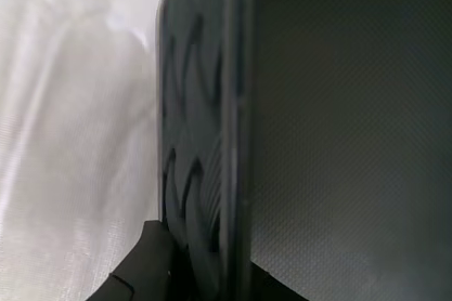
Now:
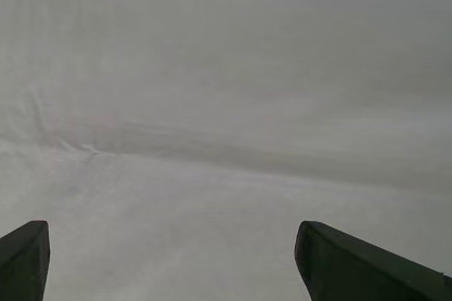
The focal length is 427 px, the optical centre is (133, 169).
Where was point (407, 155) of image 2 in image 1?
out of view
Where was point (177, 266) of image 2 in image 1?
out of view
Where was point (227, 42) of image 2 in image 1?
out of view
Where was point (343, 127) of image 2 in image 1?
out of view
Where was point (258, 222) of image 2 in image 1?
out of view
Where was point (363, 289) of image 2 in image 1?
on the gripper
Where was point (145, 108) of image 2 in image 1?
out of view
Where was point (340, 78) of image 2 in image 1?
out of view
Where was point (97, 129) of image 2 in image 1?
out of view
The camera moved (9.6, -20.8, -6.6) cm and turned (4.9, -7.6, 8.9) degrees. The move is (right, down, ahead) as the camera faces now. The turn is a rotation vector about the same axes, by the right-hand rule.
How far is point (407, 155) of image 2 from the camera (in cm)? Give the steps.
In image 1: out of view, so can't triangulate
Depth ≈ 27.1 cm
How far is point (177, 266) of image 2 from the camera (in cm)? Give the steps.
In image 1: out of view, so can't triangulate
Depth ≈ 26.7 cm
